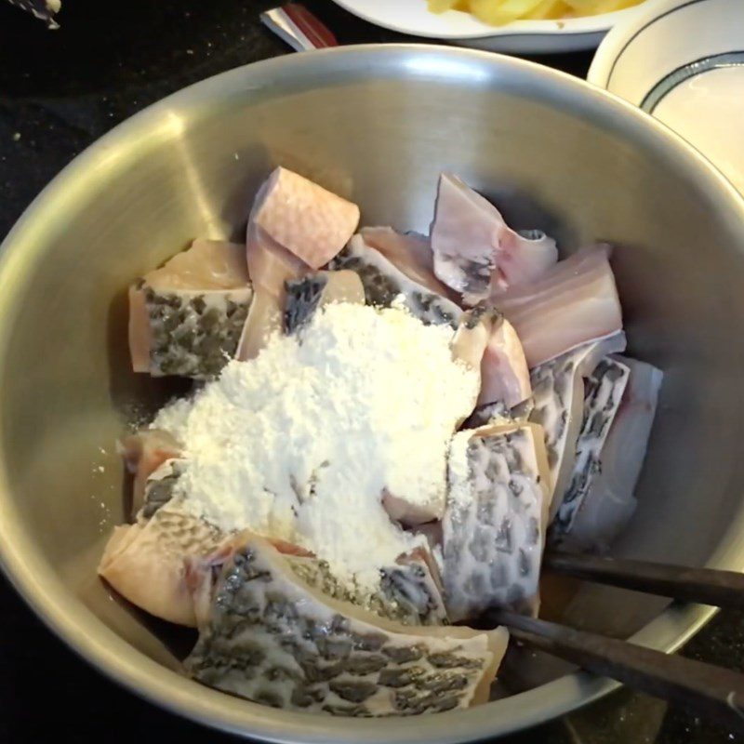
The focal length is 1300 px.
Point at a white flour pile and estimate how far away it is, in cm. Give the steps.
Pixel: (328, 435)
Opposite edges: (186, 499), (471, 371)
Apparent span = √((471 - 186)² + (499 - 371)²) = 312 px
Real span ≈ 9.8 cm
Depth = focal length × real span / apparent span = 1300 × 9.8 / 312 = 40.8 cm
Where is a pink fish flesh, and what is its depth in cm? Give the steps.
Pixel: (619, 464)
Opposite edges: (590, 550), (651, 365)
Apparent span = √((651 - 590)² + (550 - 365)²) = 195 px
Real span ≈ 6.3 cm
Depth = focal length × real span / apparent span = 1300 × 6.3 / 195 = 42.0 cm
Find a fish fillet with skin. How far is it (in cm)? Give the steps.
Pixel: (330, 648)
Opposite edges: (202, 615), (489, 684)
Apparent span = √((489 - 202)² + (684 - 615)²) = 295 px
Real span ≈ 8.3 cm
Depth = focal length × real span / apparent span = 1300 × 8.3 / 295 = 36.6 cm
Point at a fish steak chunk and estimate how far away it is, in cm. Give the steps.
Pixel: (191, 312)
Opposite edges: (148, 372), (235, 244)
Apparent span = √((235 - 148)² + (372 - 244)²) = 155 px
Real span ≈ 5.3 cm
Depth = focal length × real span / apparent span = 1300 × 5.3 / 155 = 44.5 cm
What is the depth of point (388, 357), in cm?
41.7
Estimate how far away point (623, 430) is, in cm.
43.0
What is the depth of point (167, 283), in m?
0.44
